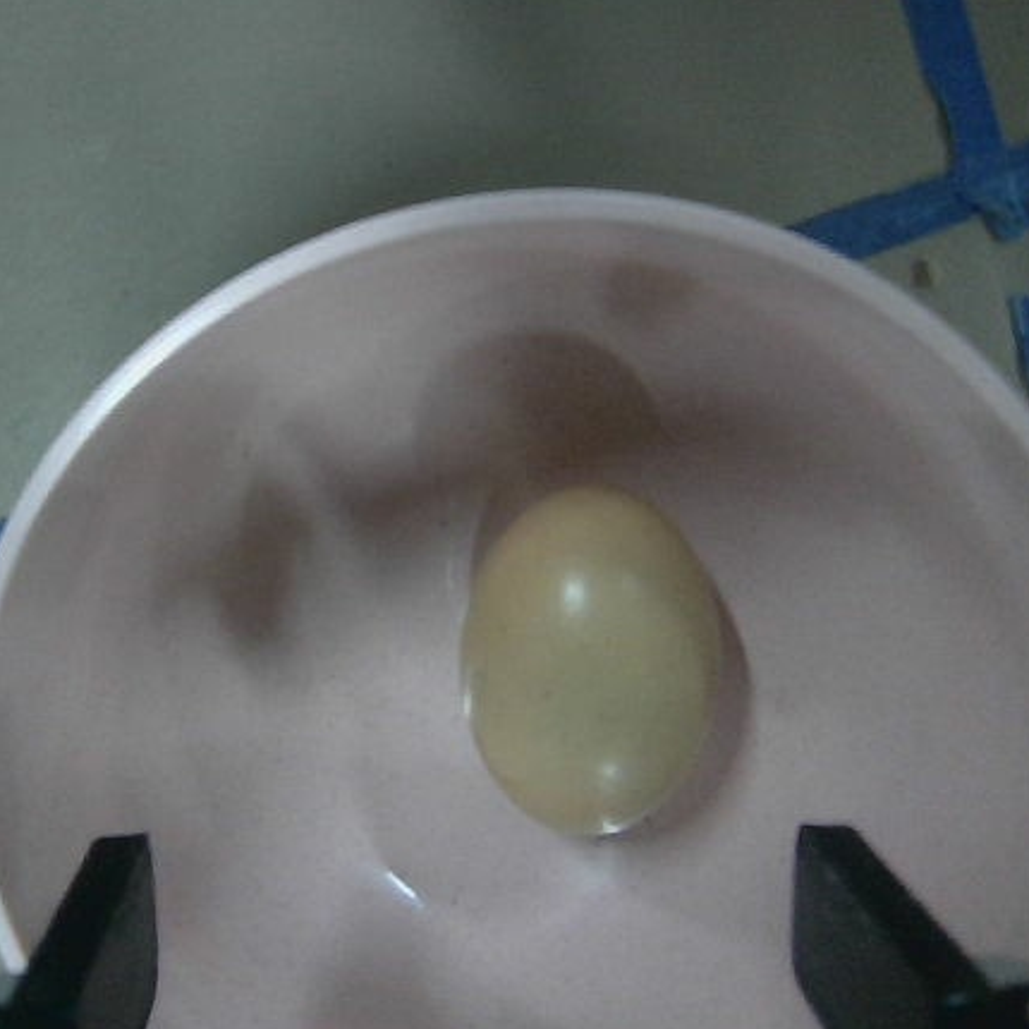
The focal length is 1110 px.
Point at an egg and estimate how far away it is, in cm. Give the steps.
Location: (594, 644)
Edges: (592, 489), (592, 833)
Span in pixels = 833 - 489 = 344 px
Physical span: about 5.5 cm
Distance from the camera = focal length * physical span / span in pixels = 1110 * 5.5 / 344 = 17.7 cm
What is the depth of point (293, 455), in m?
0.191
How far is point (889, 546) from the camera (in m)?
0.163
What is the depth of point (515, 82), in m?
0.192
